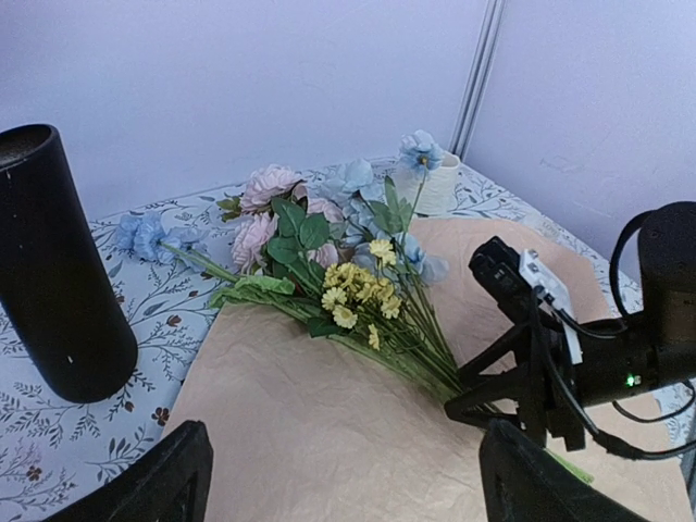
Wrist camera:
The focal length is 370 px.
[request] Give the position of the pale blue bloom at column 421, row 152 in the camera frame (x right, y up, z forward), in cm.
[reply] (9.8, 13.2, 45.5)
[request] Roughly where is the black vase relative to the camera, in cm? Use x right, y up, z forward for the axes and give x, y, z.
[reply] (-18.6, -3.3, 19.3)
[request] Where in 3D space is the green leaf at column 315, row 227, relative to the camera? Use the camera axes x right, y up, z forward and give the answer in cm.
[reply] (-2.9, 2.9, 36.9)
